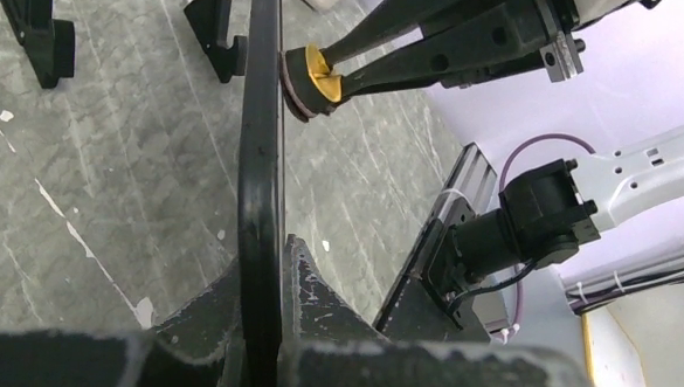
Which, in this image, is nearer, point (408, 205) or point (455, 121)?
point (408, 205)

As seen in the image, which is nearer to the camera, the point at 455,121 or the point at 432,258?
the point at 432,258

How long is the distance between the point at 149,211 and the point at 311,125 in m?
0.214

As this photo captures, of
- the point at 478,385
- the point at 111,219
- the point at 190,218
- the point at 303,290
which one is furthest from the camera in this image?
the point at 190,218

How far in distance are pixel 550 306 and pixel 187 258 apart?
612mm

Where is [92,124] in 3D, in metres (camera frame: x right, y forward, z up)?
(-0.149, 0.290, 0.041)

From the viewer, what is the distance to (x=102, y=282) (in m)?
0.253

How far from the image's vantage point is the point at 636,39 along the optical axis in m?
0.686

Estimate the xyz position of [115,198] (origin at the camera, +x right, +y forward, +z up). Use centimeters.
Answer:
(-13.1, 28.1, -0.3)

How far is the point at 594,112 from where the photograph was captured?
29.35 inches

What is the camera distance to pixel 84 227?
0.259 m

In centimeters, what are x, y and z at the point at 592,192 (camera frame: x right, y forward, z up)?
(22.4, 47.1, 0.1)

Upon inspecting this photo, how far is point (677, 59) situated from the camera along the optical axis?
0.681 metres

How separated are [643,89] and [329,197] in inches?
20.23

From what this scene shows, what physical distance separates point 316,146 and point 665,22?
50.9 cm

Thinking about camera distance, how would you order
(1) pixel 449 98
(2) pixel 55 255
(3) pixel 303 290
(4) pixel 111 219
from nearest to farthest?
(3) pixel 303 290
(2) pixel 55 255
(4) pixel 111 219
(1) pixel 449 98

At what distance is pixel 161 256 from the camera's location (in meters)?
0.288

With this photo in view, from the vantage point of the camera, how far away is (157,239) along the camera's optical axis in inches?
11.44

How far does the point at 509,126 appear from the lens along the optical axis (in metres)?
0.798

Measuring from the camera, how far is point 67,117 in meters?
0.279

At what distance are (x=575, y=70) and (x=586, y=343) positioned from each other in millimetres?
709

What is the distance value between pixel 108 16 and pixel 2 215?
0.566 ft

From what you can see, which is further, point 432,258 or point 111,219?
point 432,258
